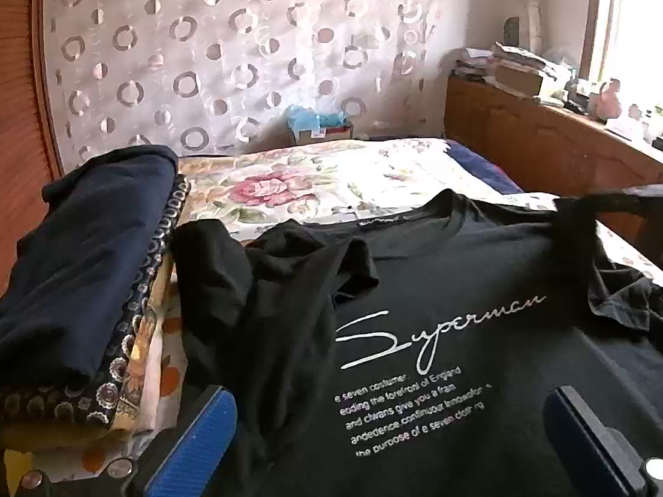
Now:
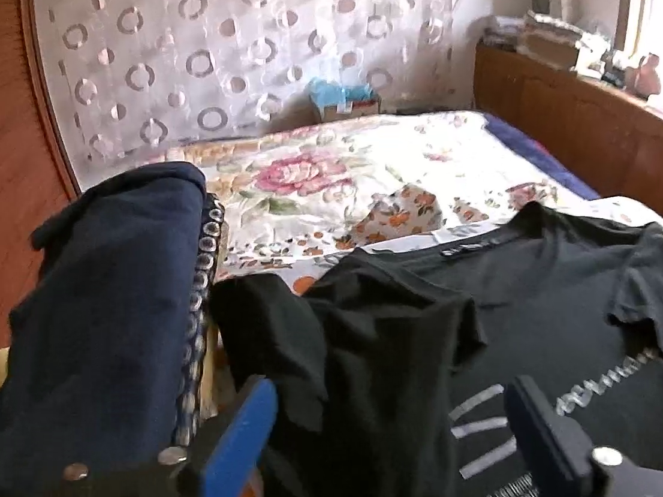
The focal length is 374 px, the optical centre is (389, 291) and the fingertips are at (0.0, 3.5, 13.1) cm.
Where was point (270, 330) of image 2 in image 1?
[208, 255]
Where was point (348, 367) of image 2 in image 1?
[264, 287]
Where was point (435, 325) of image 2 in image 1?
[329, 255]
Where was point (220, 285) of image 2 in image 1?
[179, 228]
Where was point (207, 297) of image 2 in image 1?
[168, 234]
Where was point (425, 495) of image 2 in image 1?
[300, 369]
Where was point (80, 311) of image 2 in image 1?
[68, 240]
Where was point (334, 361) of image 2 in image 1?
[255, 286]
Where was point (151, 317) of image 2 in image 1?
[124, 231]
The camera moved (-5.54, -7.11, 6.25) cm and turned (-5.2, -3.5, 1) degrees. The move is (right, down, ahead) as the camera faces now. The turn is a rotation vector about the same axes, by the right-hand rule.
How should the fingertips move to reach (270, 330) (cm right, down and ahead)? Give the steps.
Same point in image 1: (208, 255)
Lens distortion: significant, but it mostly cancels in the depth
With the camera's turn undone = (208, 255) rotated by (5.2, 3.5, -1) degrees = (233, 225)
Parallax in y = 225 - 330 = -105 px
Pixels from centre = 225 - 291 = -66 px
Depth = (focal length * move down - pixels from centre * move ahead) / parallax = (374 * (-7.11) - (-66) * 6.25) / (-105) = (-2659.14 - (-412.5)) / (-105) = -2246.64 / (-105) = 21.4 cm
Right of the camera ≈ -7.1 cm
Down from the camera ≈ 2.3 cm
From the fingertips = (right, down, depth) - fingertips = (-7.1, 2.3, 21.4) - (0.0, 3.5, 13.1) = (-7.1, -1.2, 8.3) cm
Between the fingers? no
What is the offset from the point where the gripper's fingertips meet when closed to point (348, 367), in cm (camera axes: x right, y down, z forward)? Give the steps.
Same point in image 1: (264, 287)
Lens distortion: small
With the camera's turn undone = (264, 287) rotated by (5.2, 3.5, -1) degrees = (288, 255)
Parallax in y = 255 - 367 = -112 px
Pixels from centre = 255 - 291 = -36 px
Depth = (focal length * move down - pixels from centre * move ahead) / parallax = (374 * (-7.11) - (-36) * 6.25) / (-112) = (-2659.14 - (-225)) / (-112) = -2434.14 / (-112) = 21.7 cm
Right of the camera = (x - centre x) * depth / focal length = (348 - 389) * 21.7 / 374 = -2.4 cm
Down from the camera = (y - centre y) * depth / focal length = (367 - 291) * 21.7 / 374 = 4.4 cm
From the fingertips = (right, down, depth) - fingertips = (-2.4, 4.4, 21.7) - (0.0, 3.5, 13.1) = (-2.4, 0.9, 8.6) cm
Between the fingers? no
